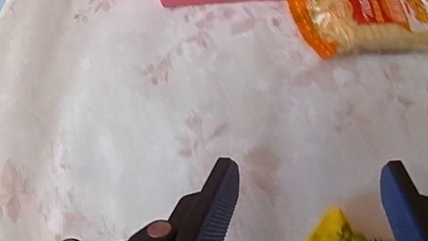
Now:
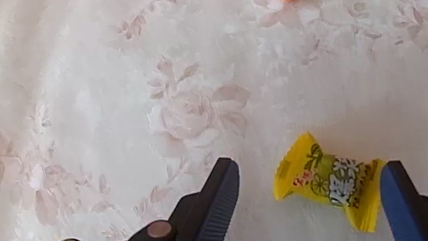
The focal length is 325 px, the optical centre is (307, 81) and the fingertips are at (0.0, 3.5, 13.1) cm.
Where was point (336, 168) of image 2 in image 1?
out of view
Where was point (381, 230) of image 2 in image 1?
out of view
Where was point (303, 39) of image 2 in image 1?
[337, 103]
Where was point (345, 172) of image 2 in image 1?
out of view
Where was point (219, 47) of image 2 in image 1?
[250, 105]
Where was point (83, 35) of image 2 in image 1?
[105, 72]
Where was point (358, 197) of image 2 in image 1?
out of view
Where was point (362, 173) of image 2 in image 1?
out of view
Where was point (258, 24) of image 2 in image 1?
[292, 82]
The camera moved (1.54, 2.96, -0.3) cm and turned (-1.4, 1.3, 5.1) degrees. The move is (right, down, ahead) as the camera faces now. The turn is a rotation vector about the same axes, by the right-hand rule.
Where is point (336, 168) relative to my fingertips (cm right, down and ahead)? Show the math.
Match in image 1: out of view, so can't triangulate
Depth by eye ≈ 12.6 cm
Right of the camera = (x - centre x) × depth / focal length = (336 - 307) × 12.6 / 325 = 1.1 cm
Down from the camera = (y - centre y) × depth / focal length = (168 - 81) × 12.6 / 325 = 3.4 cm
Offset = (right, down, depth) - fingertips = (1.1, 3.4, 12.6) - (0.0, 3.5, 13.1) = (1.1, -0.1, -0.5) cm
Would closing now pinch that exact spot? yes
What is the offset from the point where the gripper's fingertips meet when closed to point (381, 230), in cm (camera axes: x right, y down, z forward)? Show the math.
Match in image 1: out of view, so can't triangulate
Depth by eye ≈ 13.2 cm
Right of the camera ≈ 3.3 cm
Down from the camera ≈ 6.6 cm
Offset = (right, down, depth) - fingertips = (3.3, 6.6, 13.2) - (0.0, 3.5, 13.1) = (3.3, 3.1, 0.1) cm
Would closing now pinch that exact spot? no
